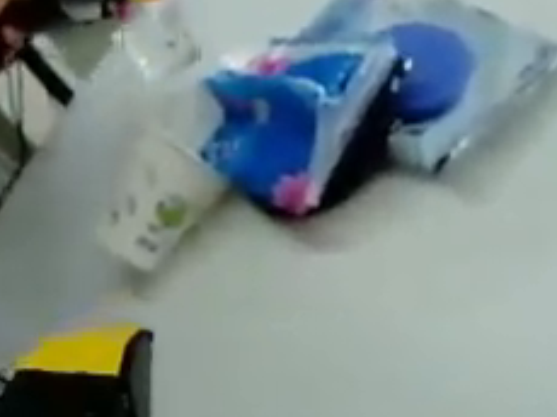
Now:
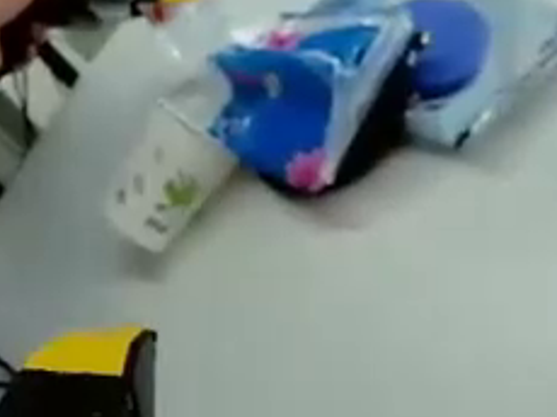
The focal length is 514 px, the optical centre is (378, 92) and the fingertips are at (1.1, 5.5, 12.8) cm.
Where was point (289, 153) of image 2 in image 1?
[276, 177]
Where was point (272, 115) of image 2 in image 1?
[260, 139]
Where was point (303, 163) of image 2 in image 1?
[290, 186]
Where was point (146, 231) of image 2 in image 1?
[138, 250]
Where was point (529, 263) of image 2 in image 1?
[508, 283]
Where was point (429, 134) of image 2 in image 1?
[411, 159]
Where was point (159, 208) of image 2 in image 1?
[150, 228]
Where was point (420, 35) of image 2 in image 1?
[403, 61]
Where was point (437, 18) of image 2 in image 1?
[420, 44]
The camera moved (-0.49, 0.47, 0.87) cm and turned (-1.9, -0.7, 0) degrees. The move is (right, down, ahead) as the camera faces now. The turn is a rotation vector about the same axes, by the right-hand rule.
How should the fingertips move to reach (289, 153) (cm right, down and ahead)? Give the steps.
In image 1: (276, 177)
Lens distortion: small
With the camera's turn undone = (276, 177) rotated by (1.9, 0.7, 0) degrees = (283, 159)
Parallax in x = 283 − 289 = -6 px, too small to triangulate
Estimated depth ≈ 27.8 cm
Right of the camera = (x − centre x) × depth ÷ focal length = (289 − 378) × 27.8 ÷ 514 = -4.8 cm
Down from the camera = (y − centre y) × depth ÷ focal length = (153 − 92) × 27.8 ÷ 514 = 3.3 cm
Offset = (right, down, depth) − fingertips = (-4.8, 3.3, 27.8) − (1.1, 5.5, 12.8) = (-5.9, -2.2, 15.0) cm
Would the fingertips close on that exact spot? no
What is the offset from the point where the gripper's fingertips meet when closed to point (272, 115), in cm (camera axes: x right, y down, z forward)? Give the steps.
In image 1: (260, 139)
Lens distortion: small
With the camera's turn undone = (260, 139) rotated by (1.9, 0.7, 0) degrees = (267, 122)
Parallax in y = 122 − 115 = 7 px, too small to triangulate
Estimated depth ≈ 30.7 cm
Right of the camera = (x − centre x) × depth ÷ focal length = (272 − 378) × 30.7 ÷ 514 = -6.3 cm
Down from the camera = (y − centre y) × depth ÷ focal length = (115 − 92) × 30.7 ÷ 514 = 1.4 cm
Offset = (right, down, depth) − fingertips = (-6.3, 1.4, 30.7) − (1.1, 5.5, 12.8) = (-7.4, -4.1, 17.9) cm
Would the fingertips close on that exact spot? no
